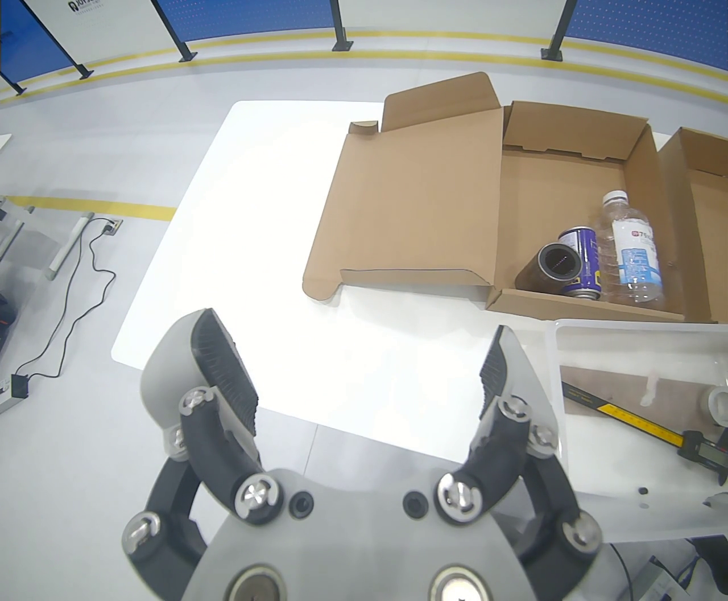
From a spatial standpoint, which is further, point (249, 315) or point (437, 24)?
point (437, 24)

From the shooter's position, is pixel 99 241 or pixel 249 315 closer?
pixel 249 315

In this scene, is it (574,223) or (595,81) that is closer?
(574,223)

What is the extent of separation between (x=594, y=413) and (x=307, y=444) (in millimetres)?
947

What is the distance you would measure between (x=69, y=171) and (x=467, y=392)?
3069mm

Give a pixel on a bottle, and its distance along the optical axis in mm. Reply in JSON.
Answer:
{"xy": [630, 250], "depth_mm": 308}

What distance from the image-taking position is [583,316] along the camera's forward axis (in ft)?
1.045

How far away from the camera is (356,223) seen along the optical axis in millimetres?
430

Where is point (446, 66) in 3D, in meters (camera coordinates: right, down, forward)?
(0.584, -1.636, 1.721)

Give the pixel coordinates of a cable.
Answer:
[67, 296]

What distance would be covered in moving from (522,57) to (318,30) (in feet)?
5.146

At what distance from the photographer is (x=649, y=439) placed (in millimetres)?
297

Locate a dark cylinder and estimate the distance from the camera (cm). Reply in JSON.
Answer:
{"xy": [554, 266], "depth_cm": 32.7}

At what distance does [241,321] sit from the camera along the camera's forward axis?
0.422m

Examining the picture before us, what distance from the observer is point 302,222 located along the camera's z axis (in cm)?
46.4

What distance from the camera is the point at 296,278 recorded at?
432mm

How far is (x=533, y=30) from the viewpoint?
1.630 metres

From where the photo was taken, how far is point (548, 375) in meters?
0.337

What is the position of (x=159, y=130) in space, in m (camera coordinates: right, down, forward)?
(-1.470, -1.344, 1.895)

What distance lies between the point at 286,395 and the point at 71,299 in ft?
6.342
